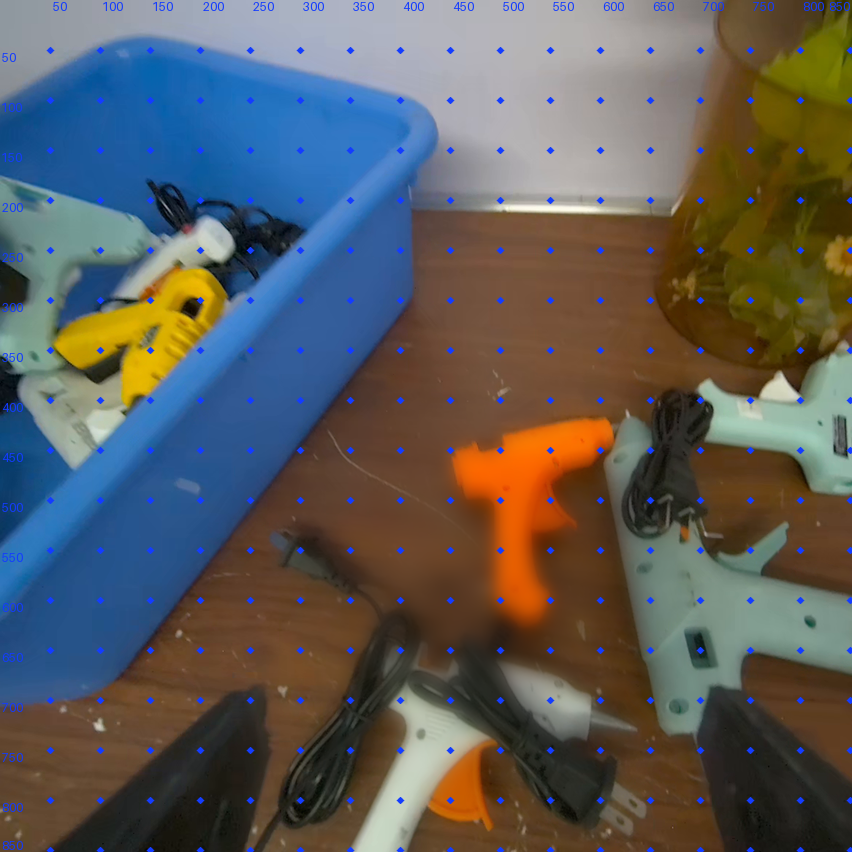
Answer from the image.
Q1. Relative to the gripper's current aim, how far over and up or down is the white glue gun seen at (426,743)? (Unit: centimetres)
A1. left by 2.6 centimeters, down by 14.2 centimeters

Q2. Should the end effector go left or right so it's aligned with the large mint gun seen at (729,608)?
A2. right

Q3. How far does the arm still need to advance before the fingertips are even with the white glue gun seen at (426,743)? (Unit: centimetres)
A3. approximately 9.1 centimeters

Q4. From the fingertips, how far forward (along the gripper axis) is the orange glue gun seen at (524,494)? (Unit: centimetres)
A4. approximately 19.2 centimeters

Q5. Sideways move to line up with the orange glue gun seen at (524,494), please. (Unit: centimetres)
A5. right by 2.9 centimeters

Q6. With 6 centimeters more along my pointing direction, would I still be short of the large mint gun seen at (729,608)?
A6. yes

